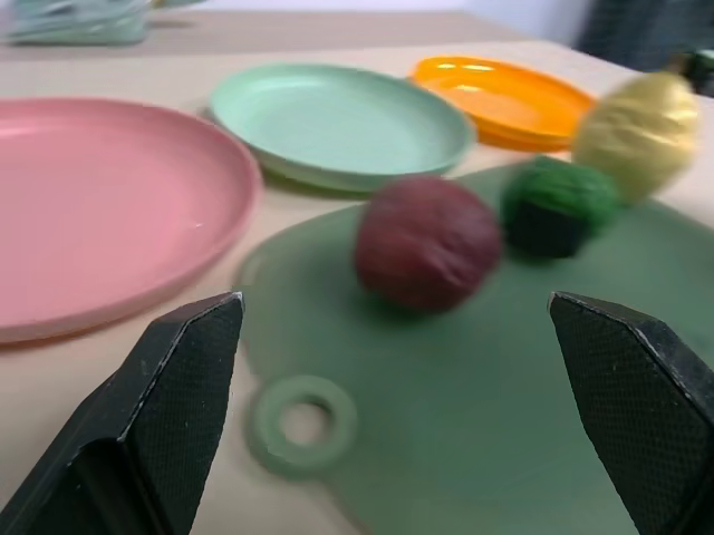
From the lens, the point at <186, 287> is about 19 cm away.
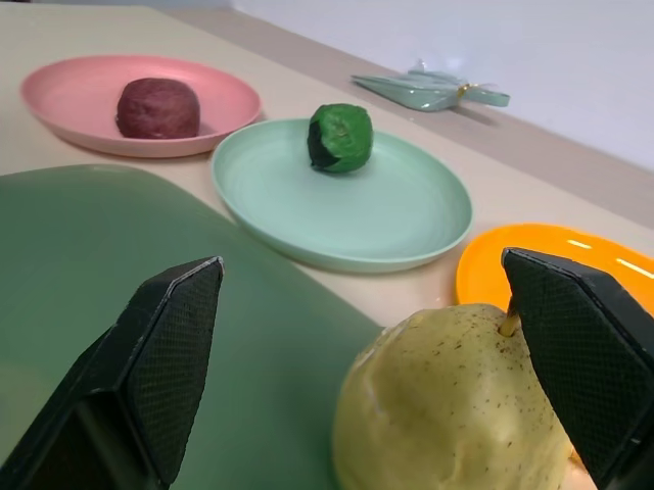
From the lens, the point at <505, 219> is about 33 cm away.
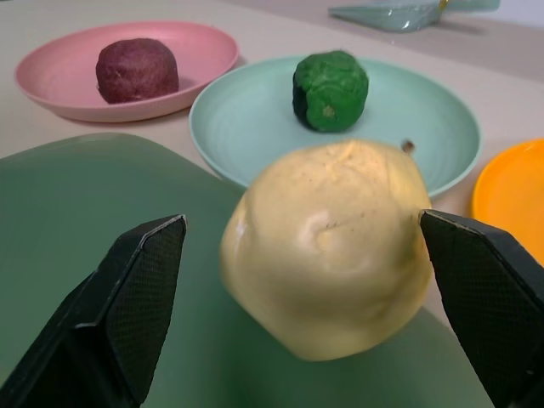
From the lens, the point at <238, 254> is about 10 cm away.
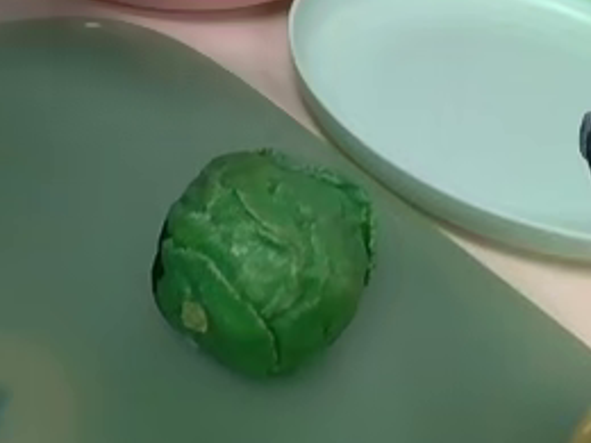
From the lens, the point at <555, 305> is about 29 cm away.
